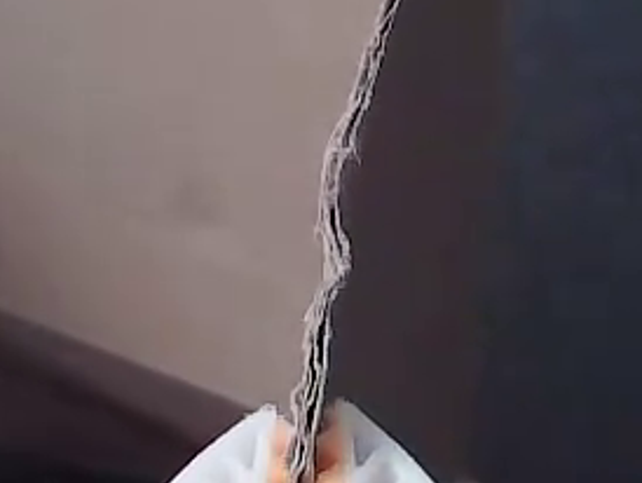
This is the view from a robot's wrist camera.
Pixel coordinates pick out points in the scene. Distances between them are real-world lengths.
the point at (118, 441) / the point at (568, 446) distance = 113 mm
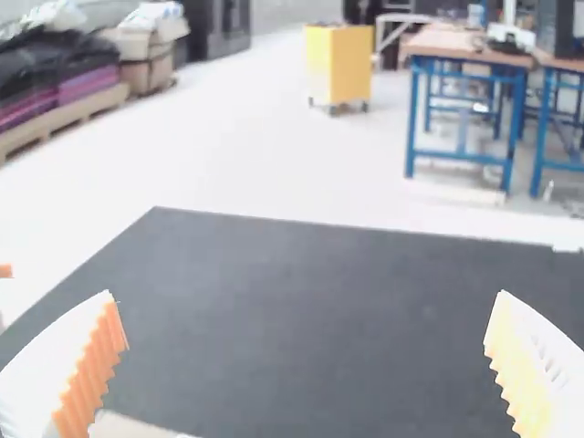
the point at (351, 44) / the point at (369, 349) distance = 2446 mm
